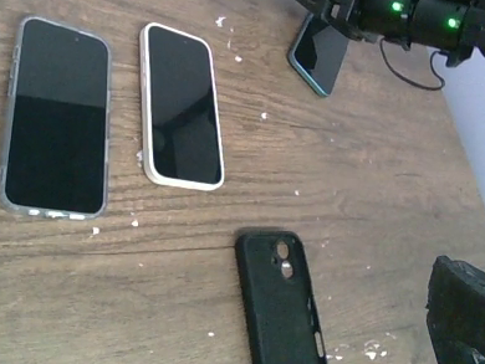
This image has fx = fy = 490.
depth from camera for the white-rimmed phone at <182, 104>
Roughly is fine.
43 centimetres.
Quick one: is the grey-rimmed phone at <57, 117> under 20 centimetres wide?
Yes.
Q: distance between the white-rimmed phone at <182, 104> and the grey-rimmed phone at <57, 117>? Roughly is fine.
12 centimetres.
